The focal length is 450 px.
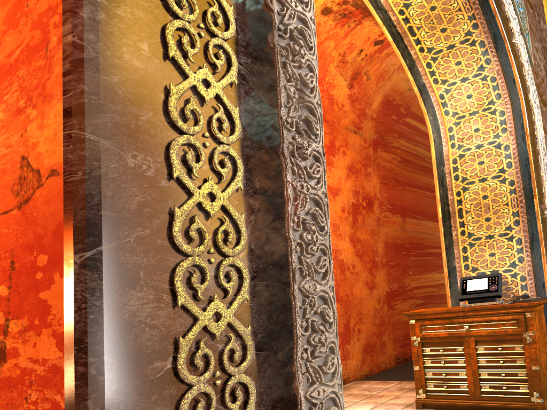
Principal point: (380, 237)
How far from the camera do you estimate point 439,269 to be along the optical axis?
9915 mm

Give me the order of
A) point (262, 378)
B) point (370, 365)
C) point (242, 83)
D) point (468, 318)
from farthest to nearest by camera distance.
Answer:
point (370, 365), point (468, 318), point (242, 83), point (262, 378)

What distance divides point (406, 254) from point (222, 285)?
7.55m

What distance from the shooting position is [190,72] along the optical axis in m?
1.31

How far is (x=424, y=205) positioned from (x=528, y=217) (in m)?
5.03

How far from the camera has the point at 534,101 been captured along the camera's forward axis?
4.84 meters

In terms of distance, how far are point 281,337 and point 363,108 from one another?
706 cm

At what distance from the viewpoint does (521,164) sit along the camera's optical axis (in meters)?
4.86

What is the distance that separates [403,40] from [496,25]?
3.21 feet

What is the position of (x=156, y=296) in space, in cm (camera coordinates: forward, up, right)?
(114, -15, -57)

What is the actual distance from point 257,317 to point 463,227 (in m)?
4.01

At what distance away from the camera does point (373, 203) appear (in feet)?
26.4

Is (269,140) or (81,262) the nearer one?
(81,262)

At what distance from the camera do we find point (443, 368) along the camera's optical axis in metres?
4.81

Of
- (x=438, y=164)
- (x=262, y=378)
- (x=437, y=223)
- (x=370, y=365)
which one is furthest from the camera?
(x=437, y=223)

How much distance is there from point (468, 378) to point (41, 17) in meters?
4.36

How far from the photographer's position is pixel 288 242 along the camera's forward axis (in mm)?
1430

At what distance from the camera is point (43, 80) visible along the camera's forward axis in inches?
45.0

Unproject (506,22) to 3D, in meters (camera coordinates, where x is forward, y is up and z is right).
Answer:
(4.69, 2.22, 1.23)

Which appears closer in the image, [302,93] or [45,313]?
[45,313]

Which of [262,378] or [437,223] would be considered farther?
[437,223]

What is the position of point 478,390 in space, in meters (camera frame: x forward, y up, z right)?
(4.55, -1.53, 0.98)

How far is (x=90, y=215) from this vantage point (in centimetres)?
104
